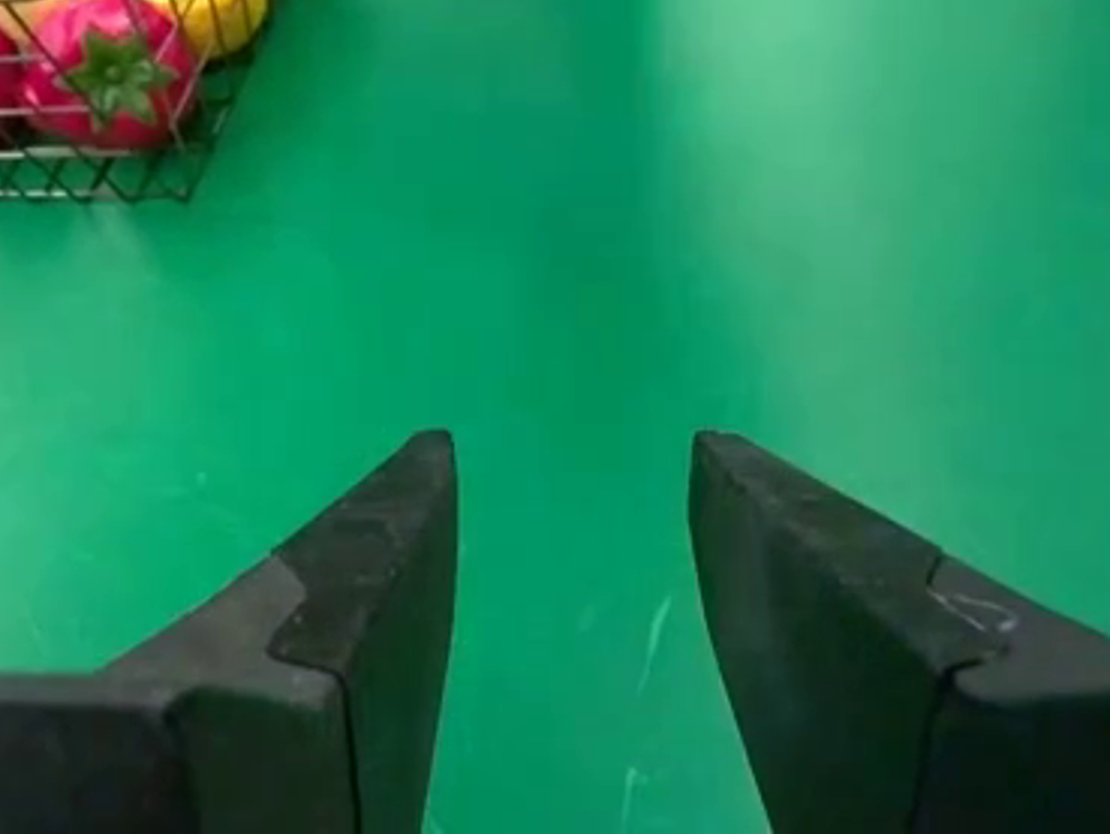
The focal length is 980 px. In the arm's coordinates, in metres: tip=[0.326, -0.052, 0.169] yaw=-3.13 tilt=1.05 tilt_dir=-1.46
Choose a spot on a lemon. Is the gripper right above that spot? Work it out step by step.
Lemon: at (215, 16)
Spot straight below the gripper: (652, 821)
Error right in the image ≈ -0.153 m
Error up in the image ≈ 0.317 m
Image right, in the arm's axes = (cos(yaw), sin(yaw)) = (cos(-3.13), sin(-3.13)) = (-1.000, -0.012)
Image up, in the arm's axes = (-sin(yaw), cos(yaw)) = (0.012, -1.000)
Move = error right × image right + error up × image up = -0.153 × (-1.000, -0.012) + 0.317 × (0.012, -1.000) = (0.157, -0.315) m
New position = tip + move = (0.326, -0.052) + (0.157, -0.315) = (0.483, -0.367) m
Distance to move = √(0.157² + (-0.315)²) = 0.352 m
Lined up (within 0.02 m)? 0.352 ≥ 0.02, so no
